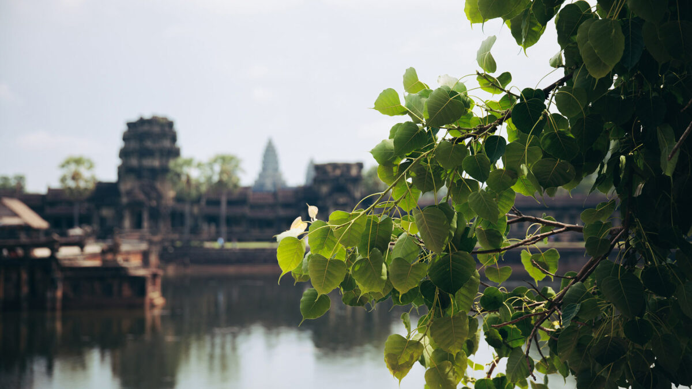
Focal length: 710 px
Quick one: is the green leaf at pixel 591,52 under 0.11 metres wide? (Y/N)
Y
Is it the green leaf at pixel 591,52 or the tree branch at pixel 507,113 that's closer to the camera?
the green leaf
